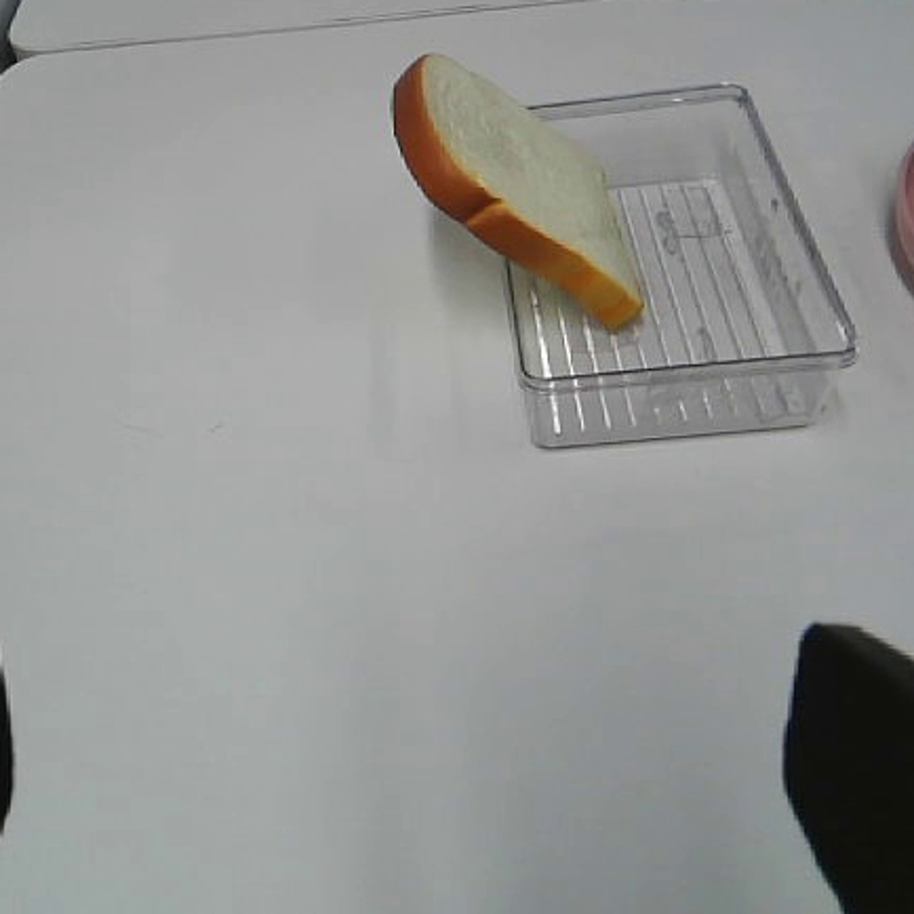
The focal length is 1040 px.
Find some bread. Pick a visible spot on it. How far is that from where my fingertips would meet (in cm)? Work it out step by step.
Where the fingertips would meet: at (395, 702), depth ≈ 12.1 cm
Bread: at (487, 161), depth ≈ 44.2 cm
Forward = object depth - fingertip depth = 44.2 - 12.1 = 32.1 cm
Right of the fingertips ≈ 3.9 cm
Down from the fingertips ≈ -14.6 cm
Total distance = √(forward² + right² + down²) = √(32.1² + 3.9² + (-14.6)²) = 35.5 cm
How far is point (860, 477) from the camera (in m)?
0.425
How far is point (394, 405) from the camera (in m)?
0.472
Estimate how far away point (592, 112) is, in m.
0.526
